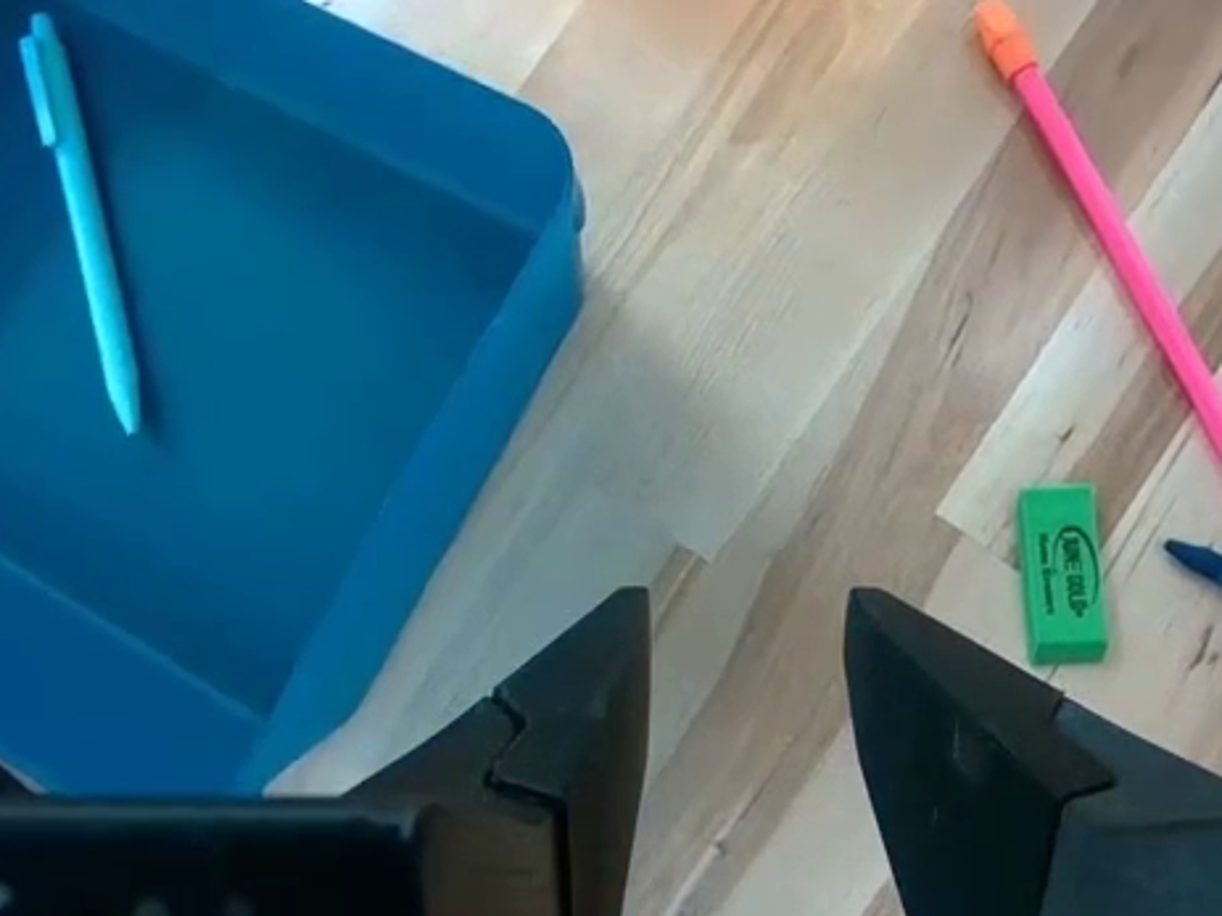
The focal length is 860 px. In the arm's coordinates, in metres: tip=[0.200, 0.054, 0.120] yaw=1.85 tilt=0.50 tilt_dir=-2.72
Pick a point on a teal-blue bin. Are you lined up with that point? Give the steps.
Teal-blue bin: at (130, 597)
Going straight down, the gripper lands at: (759, 616)
Gap right in the image ≈ -0.189 m
Gap up in the image ≈ 0.005 m
Image right, in the arm's axes = (cos(yaw), sin(yaw)) = (cos(1.85), sin(1.85)) = (-0.276, 0.961)
Image up, in the arm's axes = (-sin(yaw), cos(yaw)) = (-0.961, -0.276)
Move = gap right × image right + gap up × image up = -0.189 × (-0.276, 0.961) + 0.005 × (-0.961, -0.276) = (0.047, -0.183) m
Target = tip + move = (0.200, 0.054) + (0.047, -0.183) = (0.247, -0.129) m
Distance to move = √(0.047² + (-0.183)²) = 0.189 m
Lined up (within 0.02 m)? 0.189 ≥ 0.02, so no
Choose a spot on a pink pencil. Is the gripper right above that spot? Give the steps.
Pink pencil: at (1109, 223)
Going straight down, the gripper lands at: (759, 616)
Gap right in the image ≈ 0.101 m
Gap up in the image ≈ 0.110 m
Image right, in the arm's axes = (cos(yaw), sin(yaw)) = (cos(1.85), sin(1.85)) = (-0.276, 0.961)
Image up, in the arm's axes = (-sin(yaw), cos(yaw)) = (-0.961, -0.276)
Move = gap right × image right + gap up × image up = 0.101 × (-0.276, 0.961) + 0.110 × (-0.961, -0.276) = (-0.134, 0.067) m
Target = tip + move = (0.200, 0.054) + (-0.134, 0.067) = (0.066, 0.121) m
Distance to move = √((-0.134)² + 0.067²) = 0.150 m
Lined up (within 0.02 m)? 0.150 ≥ 0.02, so no
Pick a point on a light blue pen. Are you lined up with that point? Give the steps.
Light blue pen: at (48, 75)
Going straight down, the gripper lands at: (759, 616)
Gap right in the image ≈ -0.219 m
Gap up in the image ≈ 0.167 m
Image right, in the arm's axes = (cos(yaw), sin(yaw)) = (cos(1.85), sin(1.85)) = (-0.276, 0.961)
Image up, in the arm's axes = (-sin(yaw), cos(yaw)) = (-0.961, -0.276)
Move = gap right × image right + gap up × image up = -0.219 × (-0.276, 0.961) + 0.167 × (-0.961, -0.276) = (-0.100, -0.257) m
Target = tip + move = (0.200, 0.054) + (-0.100, -0.257) = (0.100, -0.203) m
Distance to move = √((-0.100)² + (-0.257)²) = 0.276 m
Lined up (within 0.02 m)? 0.276 ≥ 0.02, so no
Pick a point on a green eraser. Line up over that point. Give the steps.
Green eraser: at (1057, 505)
Going straight down, the gripper lands at: (759, 616)
Gap right in the image ≈ 0.084 m
Gap up in the image ≈ 0.030 m
Image right, in the arm's axes = (cos(yaw), sin(yaw)) = (cos(1.85), sin(1.85)) = (-0.276, 0.961)
Image up, in the arm's axes = (-sin(yaw), cos(yaw)) = (-0.961, -0.276)
Move = gap right × image right + gap up × image up = 0.084 × (-0.276, 0.961) + 0.030 × (-0.961, -0.276) = (-0.052, 0.072) m
Target = tip + move = (0.200, 0.054) + (-0.052, 0.072) = (0.148, 0.126) m
Distance to move = √((-0.052)² + 0.072²) = 0.089 m
Already lined up (within 0.02 m)? 0.089 ≥ 0.02, so no
